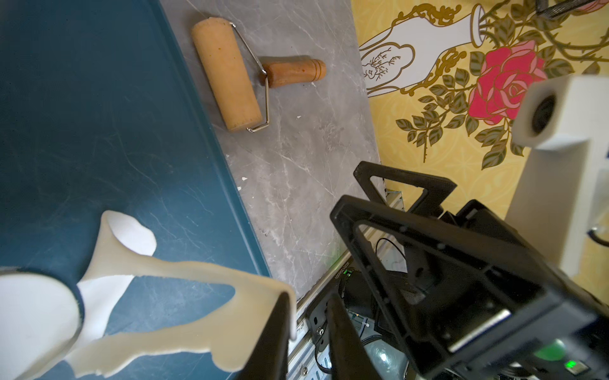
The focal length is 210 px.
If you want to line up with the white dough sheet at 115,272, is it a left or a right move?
left
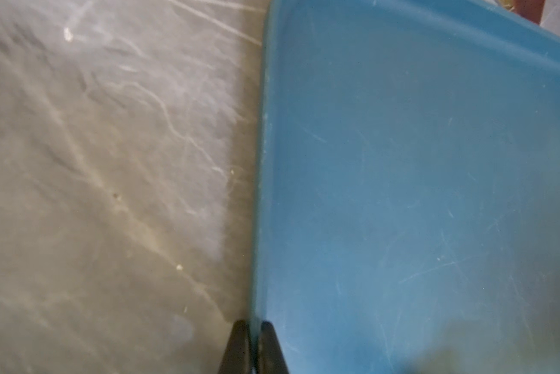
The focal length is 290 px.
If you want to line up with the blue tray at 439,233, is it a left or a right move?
right
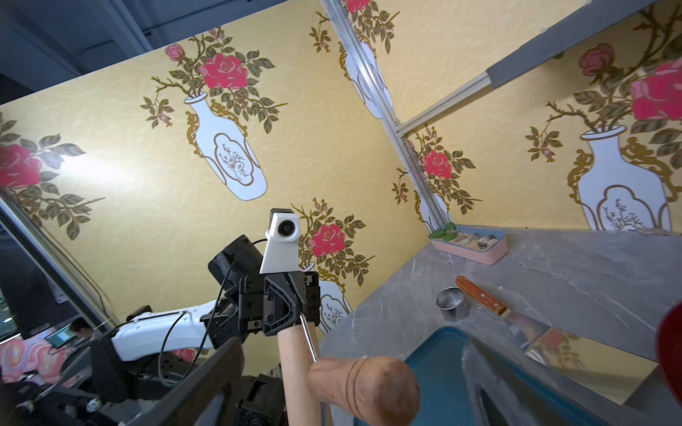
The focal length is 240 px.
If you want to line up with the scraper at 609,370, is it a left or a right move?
right
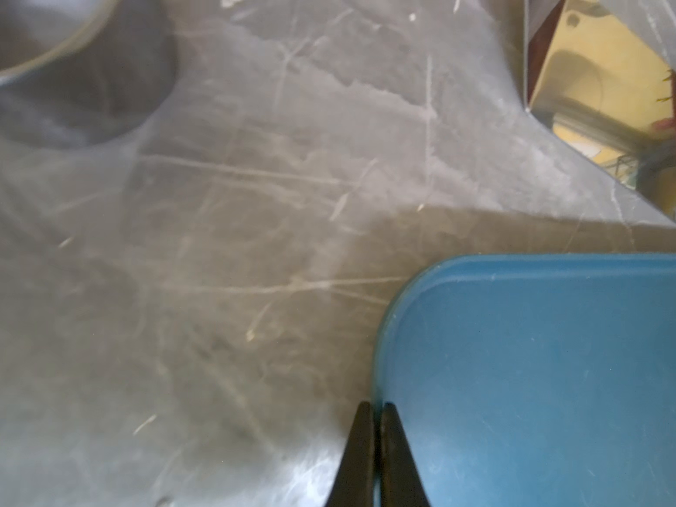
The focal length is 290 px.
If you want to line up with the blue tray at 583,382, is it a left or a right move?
right
